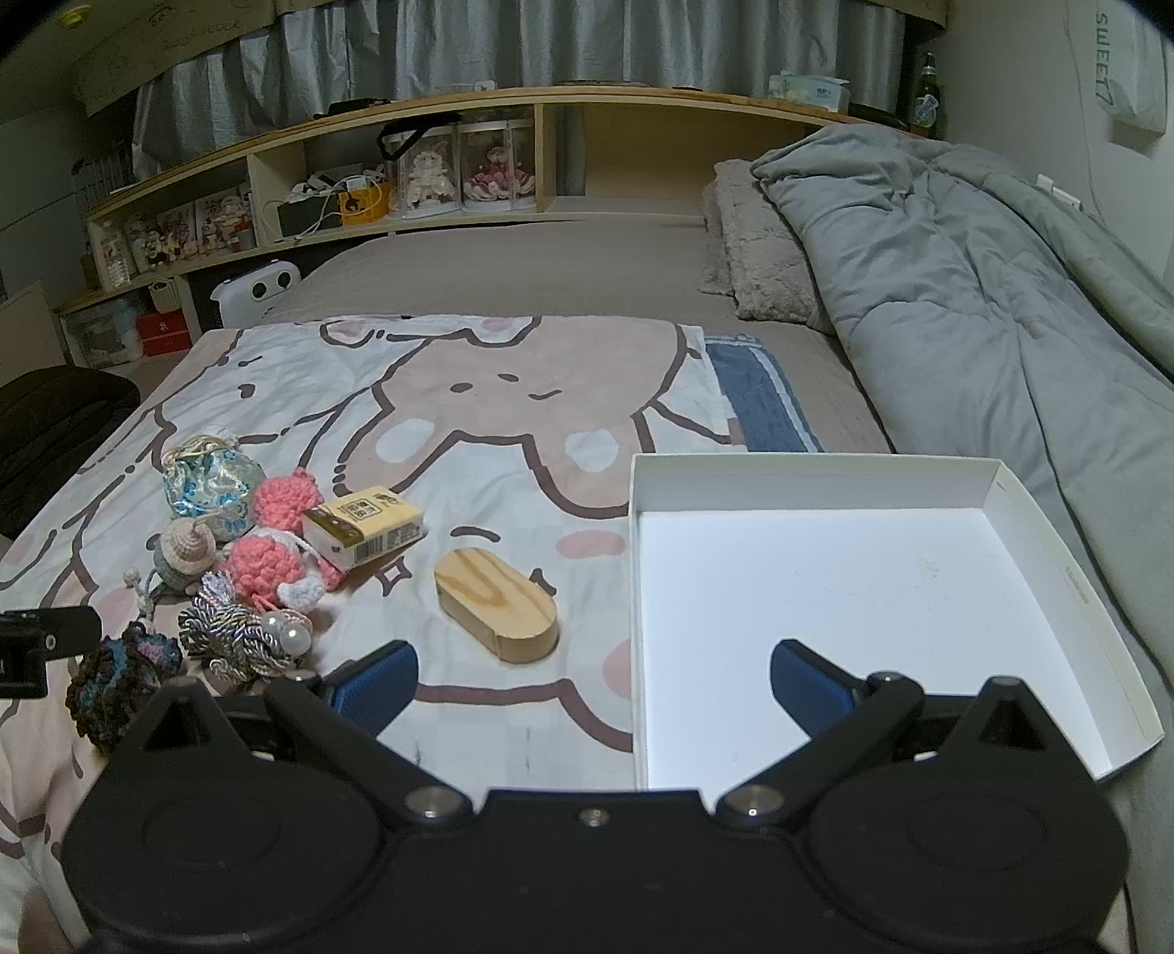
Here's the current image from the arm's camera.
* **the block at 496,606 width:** 0.05 meters
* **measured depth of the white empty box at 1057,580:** 0.29 meters
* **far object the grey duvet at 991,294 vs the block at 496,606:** the grey duvet
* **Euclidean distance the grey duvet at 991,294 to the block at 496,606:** 0.65 meters
